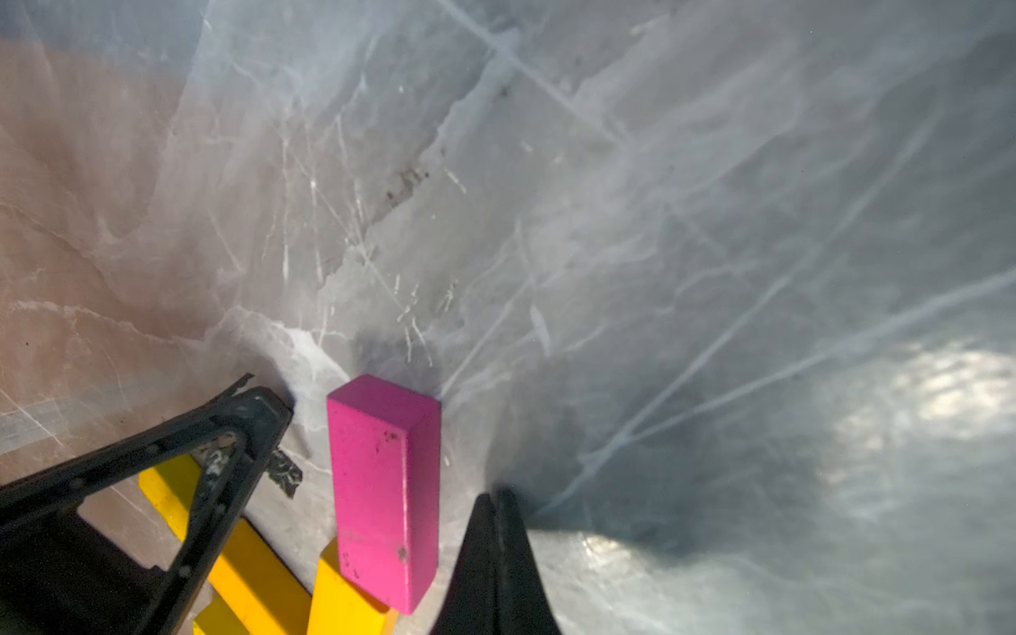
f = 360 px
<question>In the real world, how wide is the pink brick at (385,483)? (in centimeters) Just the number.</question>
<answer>3.1</answer>
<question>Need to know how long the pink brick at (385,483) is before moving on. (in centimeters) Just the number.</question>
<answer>6.4</answer>
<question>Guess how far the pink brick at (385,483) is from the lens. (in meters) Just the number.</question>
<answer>0.096</answer>
